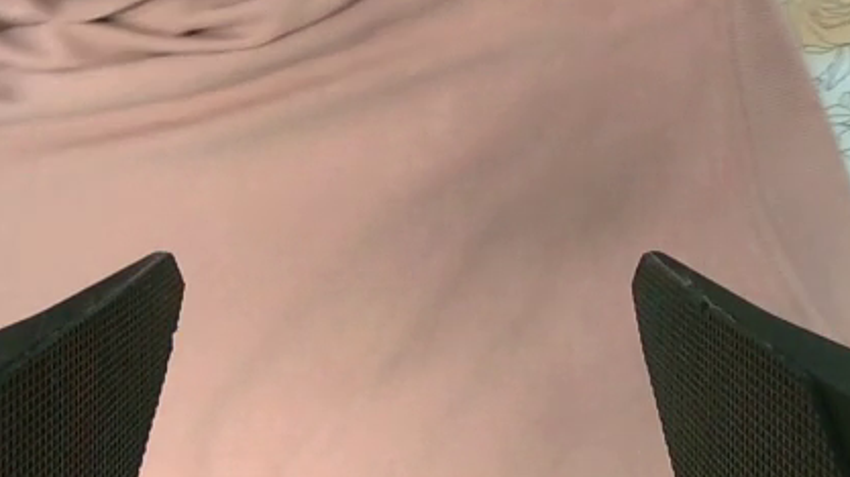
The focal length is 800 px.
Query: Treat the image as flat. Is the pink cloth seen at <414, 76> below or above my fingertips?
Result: Above.
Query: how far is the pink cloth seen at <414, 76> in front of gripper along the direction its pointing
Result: 4.4 inches.
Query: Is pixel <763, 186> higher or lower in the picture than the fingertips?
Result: Higher.
